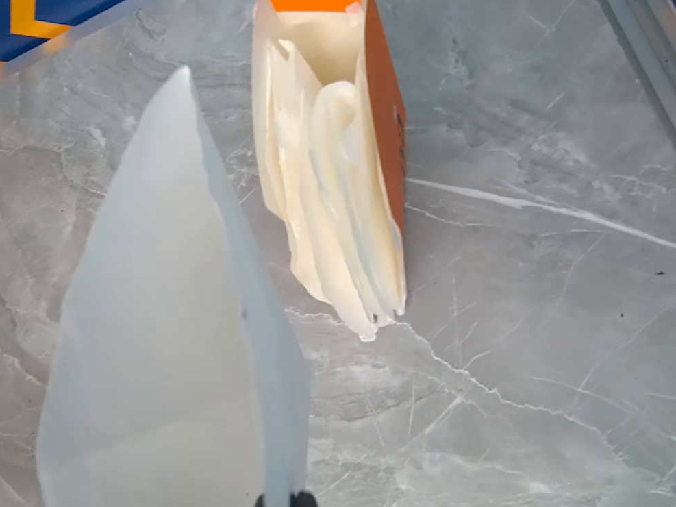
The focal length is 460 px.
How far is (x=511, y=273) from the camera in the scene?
29.7cm

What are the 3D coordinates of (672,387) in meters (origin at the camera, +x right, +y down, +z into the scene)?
(0.181, 0.069, 0.272)

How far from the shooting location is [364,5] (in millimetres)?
204

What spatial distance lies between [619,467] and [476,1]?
29.0 cm

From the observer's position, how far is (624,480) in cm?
26.7

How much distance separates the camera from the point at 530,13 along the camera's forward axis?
327mm

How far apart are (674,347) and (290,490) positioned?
273 millimetres

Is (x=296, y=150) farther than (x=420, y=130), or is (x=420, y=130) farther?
(x=420, y=130)

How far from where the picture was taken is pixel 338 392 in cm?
30.0

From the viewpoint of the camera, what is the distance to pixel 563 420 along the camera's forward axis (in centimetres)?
27.7

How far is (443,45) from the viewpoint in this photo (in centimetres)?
33.4

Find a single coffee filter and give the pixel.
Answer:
(164, 355)

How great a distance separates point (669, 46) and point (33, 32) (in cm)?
53.5

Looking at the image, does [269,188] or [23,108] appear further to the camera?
[23,108]

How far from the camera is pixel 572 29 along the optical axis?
32.0cm

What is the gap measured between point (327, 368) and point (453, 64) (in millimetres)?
213

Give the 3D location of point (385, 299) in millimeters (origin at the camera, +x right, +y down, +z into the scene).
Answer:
(23, 23, 253)

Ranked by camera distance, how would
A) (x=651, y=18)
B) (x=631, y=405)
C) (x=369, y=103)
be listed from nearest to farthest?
(x=369, y=103), (x=631, y=405), (x=651, y=18)
